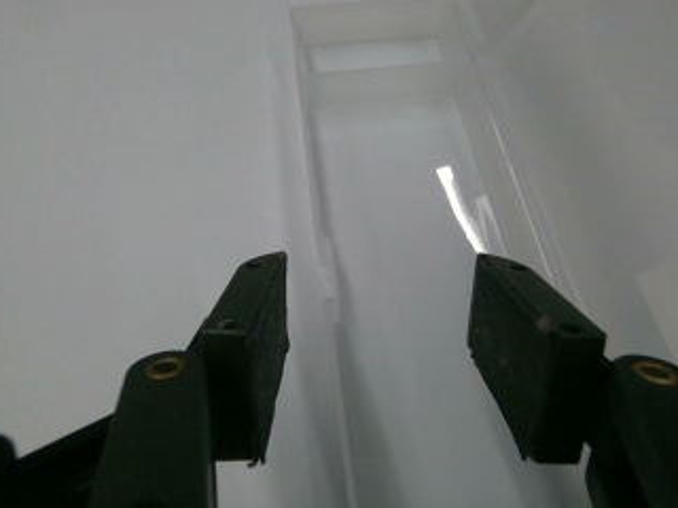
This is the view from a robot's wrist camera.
is the box seen at (405,191) behind the surface at (312,422) depth-wise
A. No
B. Yes
B.

Please tell me the depth of the sheet seen at (100,159) as seen from the camera.
A. 186 mm
B. 115 mm
C. 301 mm
D. 485 mm
A.

Please tell me the depth of the surface at (301,233) as seen from the camera.
A. 171 mm
B. 623 mm
C. 405 mm
D. 264 mm
A.

Which one is deeper in the image, the surface at (136,348) or the surface at (571,174)?
A. the surface at (136,348)
B. the surface at (571,174)
B.

Depth estimate for the surface at (113,339), please.
A. 1384 mm
B. 318 mm
C. 153 mm
D. 664 mm
C.

